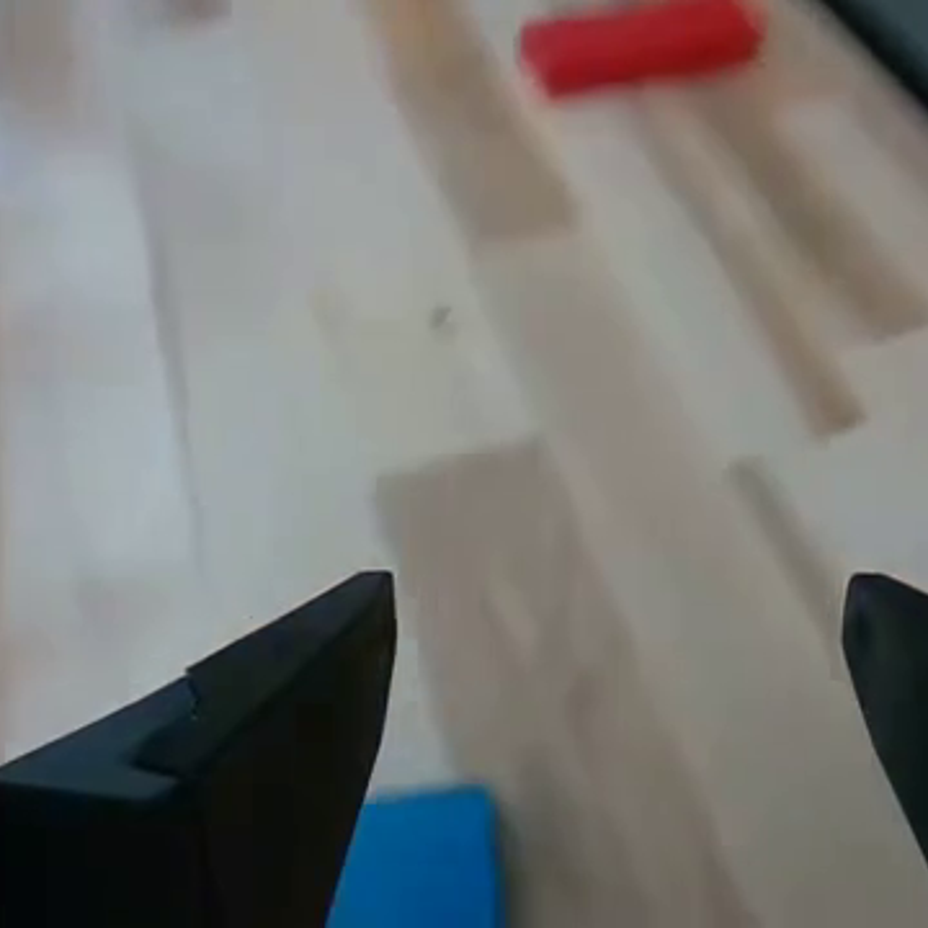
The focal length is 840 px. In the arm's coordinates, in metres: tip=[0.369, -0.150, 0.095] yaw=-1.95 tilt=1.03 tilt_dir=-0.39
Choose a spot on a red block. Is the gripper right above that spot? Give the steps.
Red block: pixel (578, 42)
Where the gripper would land: (593, 812)
Gap right in the image ≈ 0.000 m
Gap up in the image ≈ 0.264 m
Image right, in the arm's axes = (cos(yaw), sin(yaw)) = (cos(-1.95), sin(-1.95)) = (-0.370, -0.929)
Image up, in the arm's axes = (-sin(yaw), cos(yaw)) = (0.929, -0.370)
Move = gap right * image right + gap up * image up = 0.000 * (-0.370, -0.929) + 0.264 * (0.929, -0.370) = (0.245, -0.098) m
Goal = tip + move = (0.369, -0.150) + (0.245, -0.098) = (0.614, -0.248) m
Distance to move = sqrt(0.245^2 + (-0.098)^2) = 0.264 m
Lined up (within 0.02 m)? 0.264 >= 0.02, so no
